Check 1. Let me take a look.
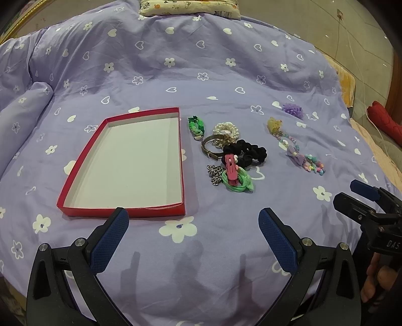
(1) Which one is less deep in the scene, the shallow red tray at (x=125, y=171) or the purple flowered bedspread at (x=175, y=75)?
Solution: shallow red tray
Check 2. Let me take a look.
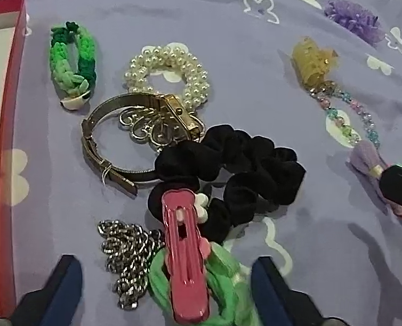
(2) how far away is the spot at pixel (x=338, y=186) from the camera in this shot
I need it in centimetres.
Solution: 20.9
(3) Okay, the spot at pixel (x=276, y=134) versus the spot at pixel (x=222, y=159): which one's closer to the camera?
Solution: spot at pixel (x=222, y=159)
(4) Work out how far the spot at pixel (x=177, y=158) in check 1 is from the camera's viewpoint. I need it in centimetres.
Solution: 28.0
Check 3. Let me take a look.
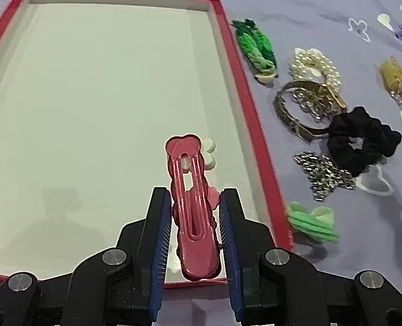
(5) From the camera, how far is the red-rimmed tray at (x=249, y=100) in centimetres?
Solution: 22.4
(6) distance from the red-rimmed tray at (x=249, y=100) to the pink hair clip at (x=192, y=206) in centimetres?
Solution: 13.0
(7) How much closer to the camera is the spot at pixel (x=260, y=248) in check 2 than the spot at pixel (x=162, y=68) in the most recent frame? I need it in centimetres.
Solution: 9.4
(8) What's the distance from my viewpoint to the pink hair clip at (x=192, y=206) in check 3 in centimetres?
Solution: 11.7
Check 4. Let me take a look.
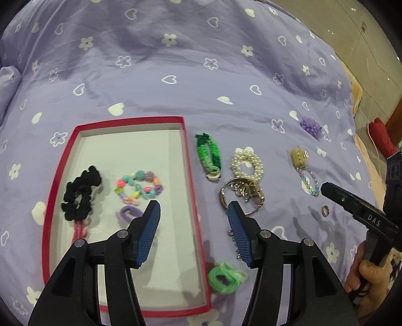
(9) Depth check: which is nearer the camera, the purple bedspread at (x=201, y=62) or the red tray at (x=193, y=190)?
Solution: red tray
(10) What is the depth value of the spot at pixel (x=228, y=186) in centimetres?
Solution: 22.9
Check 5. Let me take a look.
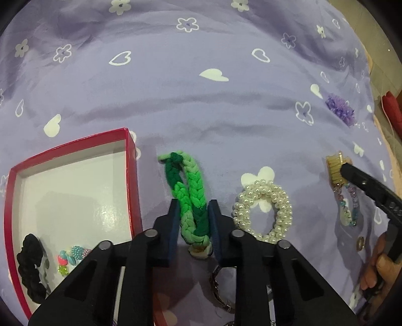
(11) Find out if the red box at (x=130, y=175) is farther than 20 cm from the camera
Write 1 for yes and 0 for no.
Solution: 0
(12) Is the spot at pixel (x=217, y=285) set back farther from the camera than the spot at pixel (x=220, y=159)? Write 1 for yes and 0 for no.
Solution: 0
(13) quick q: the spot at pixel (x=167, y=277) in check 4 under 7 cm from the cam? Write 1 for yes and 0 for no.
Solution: 0
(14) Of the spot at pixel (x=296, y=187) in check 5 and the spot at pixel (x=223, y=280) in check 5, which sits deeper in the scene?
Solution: spot at pixel (x=296, y=187) in check 5
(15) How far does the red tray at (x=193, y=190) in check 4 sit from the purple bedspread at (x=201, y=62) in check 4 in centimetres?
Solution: 37.2
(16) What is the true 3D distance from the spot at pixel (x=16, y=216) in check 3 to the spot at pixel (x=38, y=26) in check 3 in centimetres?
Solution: 19.3
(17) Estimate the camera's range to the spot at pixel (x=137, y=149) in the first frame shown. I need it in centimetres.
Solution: 30.6
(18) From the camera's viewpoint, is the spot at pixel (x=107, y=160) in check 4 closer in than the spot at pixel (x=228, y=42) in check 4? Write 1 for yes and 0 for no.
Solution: 1
